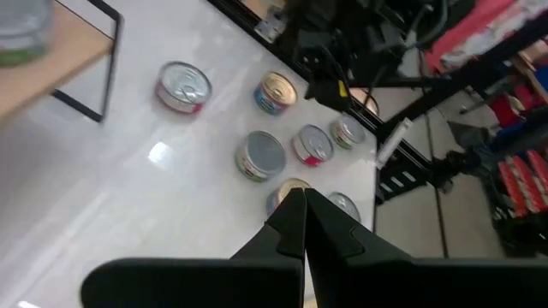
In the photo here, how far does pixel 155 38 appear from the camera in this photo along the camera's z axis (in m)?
0.513

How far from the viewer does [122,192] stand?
0.355 m

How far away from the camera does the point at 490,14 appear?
137.44 inches

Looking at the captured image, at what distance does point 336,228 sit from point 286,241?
1.5 cm

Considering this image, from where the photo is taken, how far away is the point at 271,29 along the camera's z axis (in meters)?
0.722

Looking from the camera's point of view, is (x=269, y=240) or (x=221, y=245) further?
(x=221, y=245)

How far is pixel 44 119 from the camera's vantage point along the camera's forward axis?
13.56 inches

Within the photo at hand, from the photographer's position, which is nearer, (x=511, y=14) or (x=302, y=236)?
(x=302, y=236)

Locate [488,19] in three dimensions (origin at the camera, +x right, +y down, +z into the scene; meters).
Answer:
(2.734, -1.773, 3.533)

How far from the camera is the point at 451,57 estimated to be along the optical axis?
395.4cm

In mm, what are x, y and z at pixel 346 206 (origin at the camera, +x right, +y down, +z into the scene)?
(135, 96, 535)

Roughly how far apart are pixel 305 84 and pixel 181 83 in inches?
14.53

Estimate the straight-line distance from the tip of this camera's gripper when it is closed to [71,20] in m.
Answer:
0.294

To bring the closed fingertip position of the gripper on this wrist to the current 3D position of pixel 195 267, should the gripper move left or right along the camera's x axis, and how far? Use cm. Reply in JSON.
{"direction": "left", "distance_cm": 2.0}

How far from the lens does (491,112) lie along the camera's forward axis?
4.275 meters

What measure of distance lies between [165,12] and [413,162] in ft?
2.544

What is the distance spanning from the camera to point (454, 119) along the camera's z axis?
14.506 ft

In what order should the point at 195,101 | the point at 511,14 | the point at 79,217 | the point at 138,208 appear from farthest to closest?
the point at 511,14
the point at 195,101
the point at 138,208
the point at 79,217

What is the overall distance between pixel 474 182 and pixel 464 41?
193.7cm

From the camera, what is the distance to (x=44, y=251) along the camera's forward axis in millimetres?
286

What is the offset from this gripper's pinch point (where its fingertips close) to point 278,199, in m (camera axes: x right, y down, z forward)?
(-0.006, 0.050, 0.337)

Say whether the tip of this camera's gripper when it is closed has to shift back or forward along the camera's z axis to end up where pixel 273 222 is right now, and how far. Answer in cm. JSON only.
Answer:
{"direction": "back", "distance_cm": 3.3}

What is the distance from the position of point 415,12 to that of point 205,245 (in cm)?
45.7

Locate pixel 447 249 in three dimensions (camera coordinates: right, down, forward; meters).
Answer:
(1.526, 0.824, 2.449)

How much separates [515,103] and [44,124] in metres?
5.063

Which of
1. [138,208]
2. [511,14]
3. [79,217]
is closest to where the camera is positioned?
[79,217]

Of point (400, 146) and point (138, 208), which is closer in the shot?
point (138, 208)
